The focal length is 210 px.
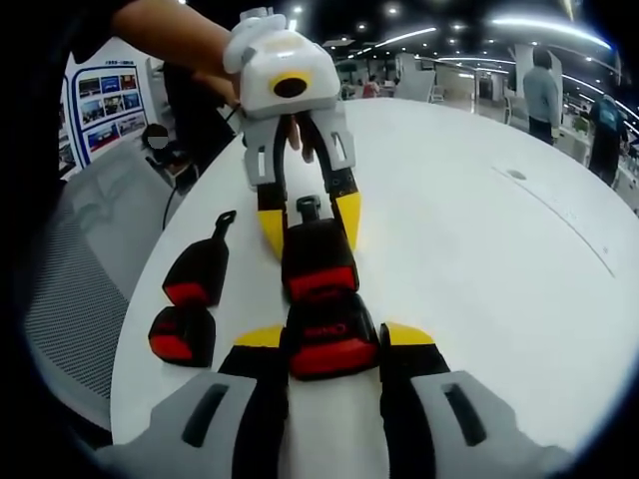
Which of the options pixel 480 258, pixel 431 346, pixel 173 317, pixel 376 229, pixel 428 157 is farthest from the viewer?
pixel 428 157

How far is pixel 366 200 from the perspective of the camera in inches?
9.58

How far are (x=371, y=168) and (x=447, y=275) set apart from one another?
222 millimetres

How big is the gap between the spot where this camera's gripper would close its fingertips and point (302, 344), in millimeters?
31

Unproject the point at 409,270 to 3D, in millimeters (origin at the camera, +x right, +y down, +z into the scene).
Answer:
(65, 28, 155)

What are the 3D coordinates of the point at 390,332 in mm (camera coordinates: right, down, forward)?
(31, 47, 91)

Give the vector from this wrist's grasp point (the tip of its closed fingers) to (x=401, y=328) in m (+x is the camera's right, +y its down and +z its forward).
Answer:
(0.034, -0.015, -0.031)

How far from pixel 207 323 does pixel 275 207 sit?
0.109 metres

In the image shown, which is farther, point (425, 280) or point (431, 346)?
point (425, 280)

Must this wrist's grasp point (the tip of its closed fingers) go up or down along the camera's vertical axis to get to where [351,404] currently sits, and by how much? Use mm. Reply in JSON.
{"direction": "down", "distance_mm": 32}

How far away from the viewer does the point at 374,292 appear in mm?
146

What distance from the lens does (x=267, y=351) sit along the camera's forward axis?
0.255 ft

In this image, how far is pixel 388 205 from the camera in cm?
22.9

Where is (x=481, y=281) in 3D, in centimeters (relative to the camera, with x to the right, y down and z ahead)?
(12.2, 3.6, 13.0)

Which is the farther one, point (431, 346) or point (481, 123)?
point (481, 123)

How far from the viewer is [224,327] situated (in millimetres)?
139

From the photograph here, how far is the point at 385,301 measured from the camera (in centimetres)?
13.9

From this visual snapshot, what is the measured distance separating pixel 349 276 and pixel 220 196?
308mm

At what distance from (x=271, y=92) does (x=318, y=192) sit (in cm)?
17.0

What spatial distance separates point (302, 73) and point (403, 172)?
0.734 ft

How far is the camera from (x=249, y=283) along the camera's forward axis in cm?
17.2

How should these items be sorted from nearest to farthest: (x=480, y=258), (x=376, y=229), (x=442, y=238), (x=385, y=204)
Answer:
(x=480, y=258) < (x=442, y=238) < (x=376, y=229) < (x=385, y=204)

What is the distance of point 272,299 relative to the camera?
0.511 feet

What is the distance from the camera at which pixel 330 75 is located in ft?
0.374

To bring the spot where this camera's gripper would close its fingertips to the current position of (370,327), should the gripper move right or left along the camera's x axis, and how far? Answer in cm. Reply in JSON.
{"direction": "right", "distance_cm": 2.1}

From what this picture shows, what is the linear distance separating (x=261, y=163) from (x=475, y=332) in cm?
20.6

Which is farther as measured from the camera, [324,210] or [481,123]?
[481,123]
